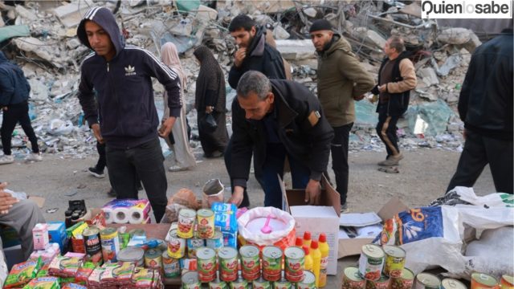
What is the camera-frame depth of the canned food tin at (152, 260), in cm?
217.2
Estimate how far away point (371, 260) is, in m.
1.909
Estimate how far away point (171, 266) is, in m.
2.154
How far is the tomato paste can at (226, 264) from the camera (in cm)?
188.9
